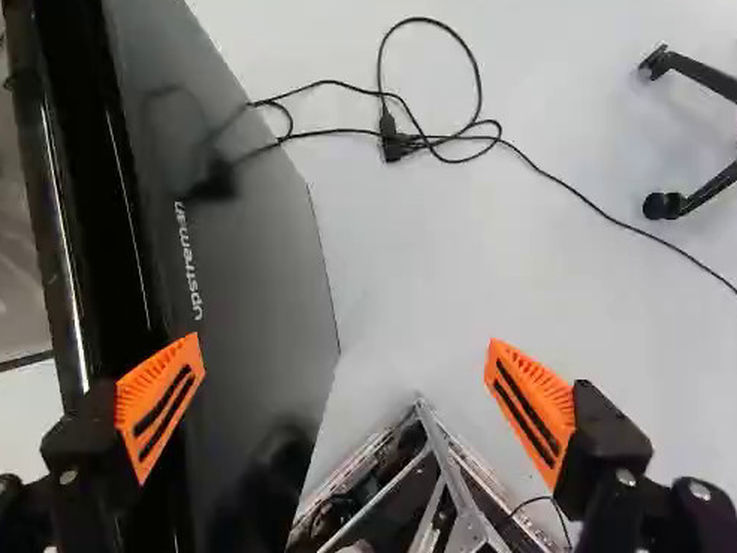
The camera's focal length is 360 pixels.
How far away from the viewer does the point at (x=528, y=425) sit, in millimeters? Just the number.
146
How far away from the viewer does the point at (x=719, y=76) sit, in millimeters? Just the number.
823
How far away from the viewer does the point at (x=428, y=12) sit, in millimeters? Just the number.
946
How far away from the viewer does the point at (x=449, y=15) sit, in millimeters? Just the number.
947
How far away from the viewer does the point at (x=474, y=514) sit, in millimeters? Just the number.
428
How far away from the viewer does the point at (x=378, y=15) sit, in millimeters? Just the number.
944
